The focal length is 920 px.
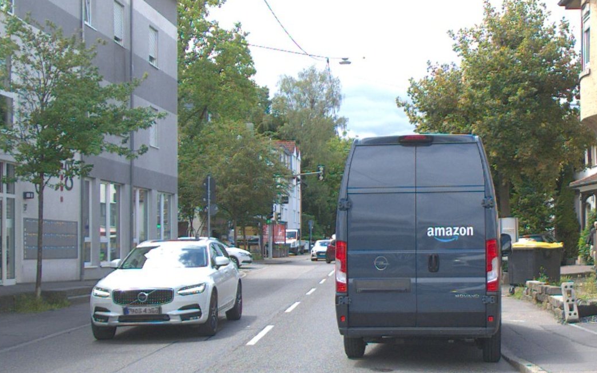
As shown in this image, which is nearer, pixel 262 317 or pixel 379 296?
pixel 379 296

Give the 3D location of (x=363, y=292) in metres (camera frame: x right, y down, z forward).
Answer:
(0.78, 1.20, 11.00)

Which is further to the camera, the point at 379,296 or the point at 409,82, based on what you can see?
the point at 409,82

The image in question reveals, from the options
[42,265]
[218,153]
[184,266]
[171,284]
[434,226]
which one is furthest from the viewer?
[218,153]

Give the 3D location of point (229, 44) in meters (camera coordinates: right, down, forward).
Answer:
(-4.75, -9.35, 65.34)

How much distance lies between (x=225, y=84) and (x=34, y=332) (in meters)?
49.0

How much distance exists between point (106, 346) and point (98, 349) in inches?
17.1

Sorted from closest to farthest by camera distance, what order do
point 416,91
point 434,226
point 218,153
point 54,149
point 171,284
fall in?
point 434,226 → point 171,284 → point 54,149 → point 416,91 → point 218,153

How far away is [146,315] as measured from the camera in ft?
46.9

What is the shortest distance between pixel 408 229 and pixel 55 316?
11.1m

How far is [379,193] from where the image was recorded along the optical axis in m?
11.0

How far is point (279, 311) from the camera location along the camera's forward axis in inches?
776

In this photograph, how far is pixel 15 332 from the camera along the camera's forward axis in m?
16.4

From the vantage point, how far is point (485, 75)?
29425mm

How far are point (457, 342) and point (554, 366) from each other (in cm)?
166

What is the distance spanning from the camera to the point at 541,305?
18.6 meters

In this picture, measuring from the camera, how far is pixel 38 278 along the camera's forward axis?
25.2 m

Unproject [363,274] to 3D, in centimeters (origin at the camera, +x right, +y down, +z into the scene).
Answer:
(78, 100, 1091)

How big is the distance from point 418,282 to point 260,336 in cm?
449

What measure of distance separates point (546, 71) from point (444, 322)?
19534 mm

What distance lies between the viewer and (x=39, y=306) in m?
20.5

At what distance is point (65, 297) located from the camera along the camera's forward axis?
71.3ft

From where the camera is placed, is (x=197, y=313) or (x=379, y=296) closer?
(x=379, y=296)
